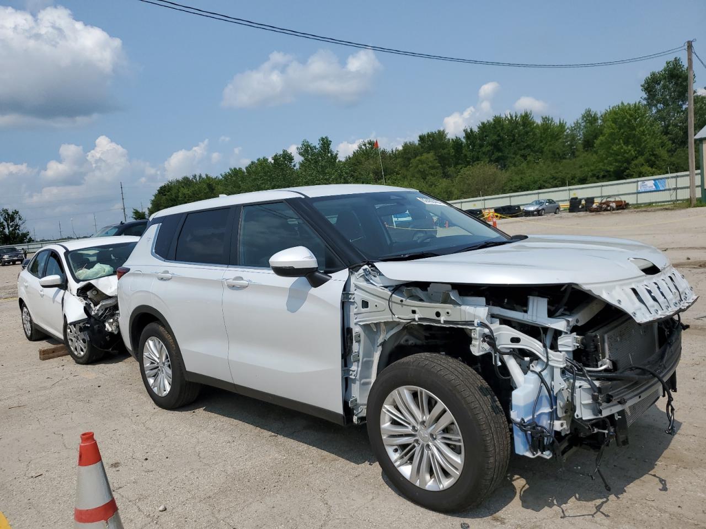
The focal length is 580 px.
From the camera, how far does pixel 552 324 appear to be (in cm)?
296

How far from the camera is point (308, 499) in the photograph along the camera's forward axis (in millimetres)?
3650

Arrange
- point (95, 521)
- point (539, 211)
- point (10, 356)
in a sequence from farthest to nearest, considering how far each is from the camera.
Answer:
point (539, 211)
point (10, 356)
point (95, 521)

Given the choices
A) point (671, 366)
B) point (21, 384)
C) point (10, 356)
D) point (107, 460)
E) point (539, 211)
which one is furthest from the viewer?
point (539, 211)

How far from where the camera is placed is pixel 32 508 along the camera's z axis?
388 cm

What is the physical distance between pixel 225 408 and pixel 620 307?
3.84 metres

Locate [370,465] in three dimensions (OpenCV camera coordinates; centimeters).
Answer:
(12, 140, 404)

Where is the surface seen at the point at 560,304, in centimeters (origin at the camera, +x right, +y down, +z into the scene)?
(109, 21, 306)

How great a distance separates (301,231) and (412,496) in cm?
192

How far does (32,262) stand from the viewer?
31.6ft

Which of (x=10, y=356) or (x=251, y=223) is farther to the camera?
(x=10, y=356)

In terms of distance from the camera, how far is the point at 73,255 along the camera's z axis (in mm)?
8398

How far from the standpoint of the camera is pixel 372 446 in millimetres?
3605

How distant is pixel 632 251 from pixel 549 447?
140 cm

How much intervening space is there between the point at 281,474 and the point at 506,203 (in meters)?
62.8

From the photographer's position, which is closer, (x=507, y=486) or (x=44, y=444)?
(x=507, y=486)

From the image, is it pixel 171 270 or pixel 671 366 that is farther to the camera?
pixel 171 270

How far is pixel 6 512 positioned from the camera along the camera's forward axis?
3.85 m

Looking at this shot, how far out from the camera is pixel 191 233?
17.2 ft

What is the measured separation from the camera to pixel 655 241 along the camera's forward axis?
1719 centimetres

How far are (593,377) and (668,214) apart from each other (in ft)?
106

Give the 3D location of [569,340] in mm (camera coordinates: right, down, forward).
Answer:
(1089, 381, 2938)

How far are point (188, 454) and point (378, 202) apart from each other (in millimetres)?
2452
